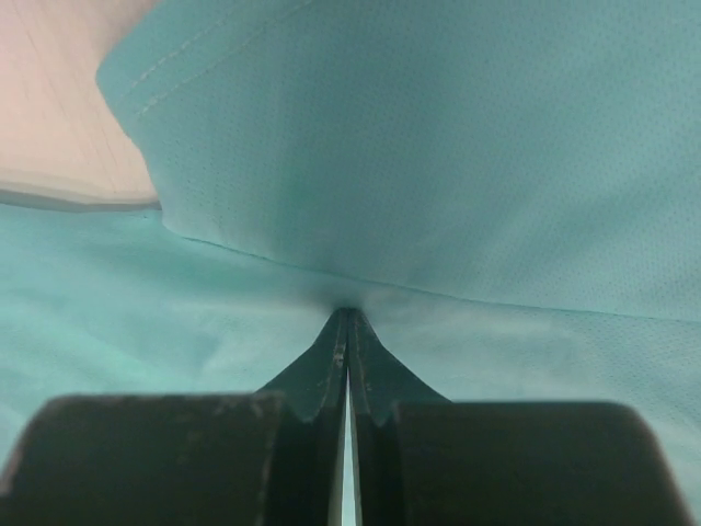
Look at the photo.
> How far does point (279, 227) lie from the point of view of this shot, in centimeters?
Point (279, 227) sits about 12.9 cm away.
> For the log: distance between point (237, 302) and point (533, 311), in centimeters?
9.8 cm
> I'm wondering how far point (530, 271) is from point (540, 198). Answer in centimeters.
About 2.2 cm, straight-line.
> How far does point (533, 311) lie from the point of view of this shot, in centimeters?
That's 13.3 cm.
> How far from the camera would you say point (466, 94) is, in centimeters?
It's roughly 9.7 cm from the lens.
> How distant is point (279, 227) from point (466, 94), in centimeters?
Around 6.3 cm.
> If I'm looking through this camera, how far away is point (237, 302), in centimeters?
It's roughly 14.9 cm from the lens.
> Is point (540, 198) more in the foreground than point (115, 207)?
Yes
